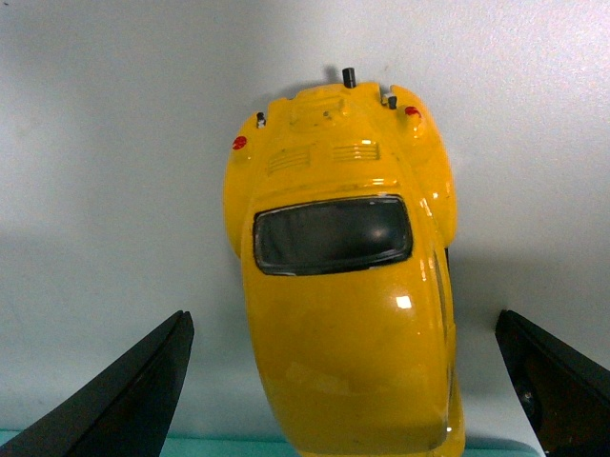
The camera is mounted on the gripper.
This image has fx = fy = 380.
The distance from the camera to the yellow beetle toy @ x=347, y=314 is 6.3 centimeters.
